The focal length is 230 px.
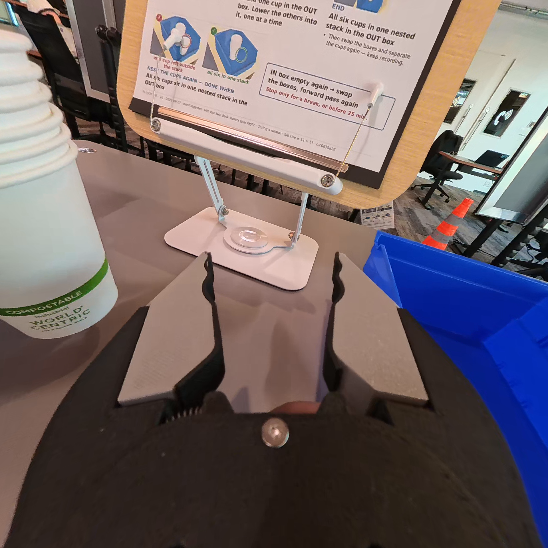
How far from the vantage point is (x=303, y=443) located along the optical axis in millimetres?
48

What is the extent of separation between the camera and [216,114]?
0.24m

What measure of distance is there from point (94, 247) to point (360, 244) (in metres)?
0.43

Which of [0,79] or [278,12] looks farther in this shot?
[278,12]

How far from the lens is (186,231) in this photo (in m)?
0.37

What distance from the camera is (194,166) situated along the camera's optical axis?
2.85 m

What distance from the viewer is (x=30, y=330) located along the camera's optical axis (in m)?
0.15

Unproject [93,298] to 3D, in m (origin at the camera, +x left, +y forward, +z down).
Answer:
(0.125, 0.160, 0.017)

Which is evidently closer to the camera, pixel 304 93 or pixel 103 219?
pixel 304 93

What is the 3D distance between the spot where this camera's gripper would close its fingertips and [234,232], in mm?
246

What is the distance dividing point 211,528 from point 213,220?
0.41m

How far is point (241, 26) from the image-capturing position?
221 millimetres

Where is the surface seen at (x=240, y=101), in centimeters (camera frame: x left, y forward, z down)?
(3.4, 23.5, -17.7)

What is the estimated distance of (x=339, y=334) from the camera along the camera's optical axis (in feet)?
0.26

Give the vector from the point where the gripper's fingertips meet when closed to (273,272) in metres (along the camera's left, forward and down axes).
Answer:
(0.000, 0.181, 0.013)

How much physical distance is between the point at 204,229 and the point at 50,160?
0.28m

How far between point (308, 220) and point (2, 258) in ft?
1.52

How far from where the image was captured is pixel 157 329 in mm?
79

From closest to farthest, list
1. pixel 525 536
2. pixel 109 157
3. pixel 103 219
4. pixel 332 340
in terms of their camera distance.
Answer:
pixel 525 536 → pixel 332 340 → pixel 103 219 → pixel 109 157

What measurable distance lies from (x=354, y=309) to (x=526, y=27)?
7652 millimetres

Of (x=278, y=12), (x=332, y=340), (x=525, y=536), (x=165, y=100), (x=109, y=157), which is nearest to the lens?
(x=525, y=536)

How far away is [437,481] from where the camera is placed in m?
0.04

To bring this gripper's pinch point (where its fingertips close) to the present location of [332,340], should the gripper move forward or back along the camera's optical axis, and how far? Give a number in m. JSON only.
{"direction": "back", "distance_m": 0.077}

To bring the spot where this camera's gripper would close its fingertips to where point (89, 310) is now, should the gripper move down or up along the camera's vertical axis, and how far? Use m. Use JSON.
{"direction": "down", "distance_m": 0.040}

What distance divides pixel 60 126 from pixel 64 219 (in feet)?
0.15

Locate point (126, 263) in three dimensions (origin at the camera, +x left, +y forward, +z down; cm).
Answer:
(18.6, 29.0, -1.3)

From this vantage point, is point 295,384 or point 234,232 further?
point 234,232
